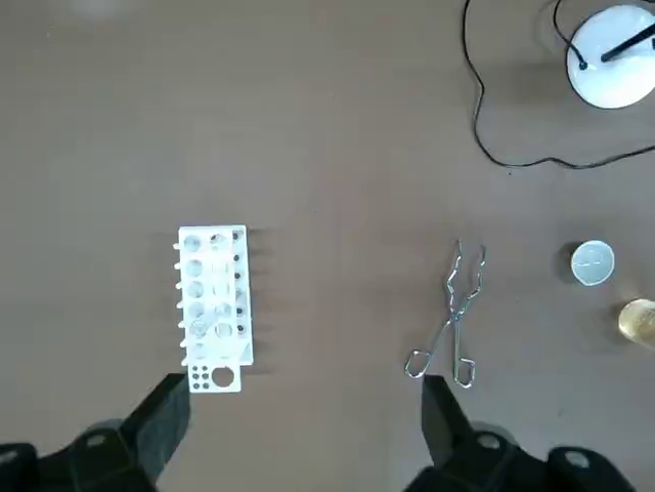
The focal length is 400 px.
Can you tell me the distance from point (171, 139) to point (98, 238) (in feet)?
0.62

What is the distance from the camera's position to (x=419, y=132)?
1.935 ft

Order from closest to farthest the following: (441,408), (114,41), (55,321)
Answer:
(441,408) < (114,41) < (55,321)

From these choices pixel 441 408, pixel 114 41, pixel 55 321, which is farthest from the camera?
pixel 55 321

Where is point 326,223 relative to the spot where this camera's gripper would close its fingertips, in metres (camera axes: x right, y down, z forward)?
(0.005, -0.093, 0.450)

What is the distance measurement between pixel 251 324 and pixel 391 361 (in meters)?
0.23

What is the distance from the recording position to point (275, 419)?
0.64 m

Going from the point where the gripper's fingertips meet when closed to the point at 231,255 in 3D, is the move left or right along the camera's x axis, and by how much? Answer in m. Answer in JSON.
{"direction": "left", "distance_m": 0.122}

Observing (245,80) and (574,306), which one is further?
(574,306)

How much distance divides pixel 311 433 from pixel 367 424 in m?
0.09

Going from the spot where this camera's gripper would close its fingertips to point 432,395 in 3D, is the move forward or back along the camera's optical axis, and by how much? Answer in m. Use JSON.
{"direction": "back", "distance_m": 0.033}

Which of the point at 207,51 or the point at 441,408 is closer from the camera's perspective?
the point at 441,408

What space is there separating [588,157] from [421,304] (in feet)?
1.11

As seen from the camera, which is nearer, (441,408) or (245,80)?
(441,408)

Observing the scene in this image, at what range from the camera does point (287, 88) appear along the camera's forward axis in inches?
22.87

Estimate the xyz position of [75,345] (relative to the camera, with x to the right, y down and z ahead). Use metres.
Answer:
(-0.405, 0.150, 0.627)

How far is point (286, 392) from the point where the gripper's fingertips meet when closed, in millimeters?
517

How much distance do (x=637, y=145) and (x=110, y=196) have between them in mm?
800

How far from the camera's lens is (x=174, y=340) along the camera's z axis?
2.056ft

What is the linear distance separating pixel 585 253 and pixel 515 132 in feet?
0.69

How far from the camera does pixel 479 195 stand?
602 millimetres

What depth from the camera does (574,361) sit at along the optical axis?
2.082ft

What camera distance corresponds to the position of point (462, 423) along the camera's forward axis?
0.11 m

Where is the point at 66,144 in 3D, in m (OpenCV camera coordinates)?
(-0.394, -0.161, 0.589)

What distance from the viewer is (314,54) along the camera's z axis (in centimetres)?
57.5

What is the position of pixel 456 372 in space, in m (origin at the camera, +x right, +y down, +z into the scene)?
(0.205, 0.194, 0.635)

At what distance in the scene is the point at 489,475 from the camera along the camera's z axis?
8.3 cm
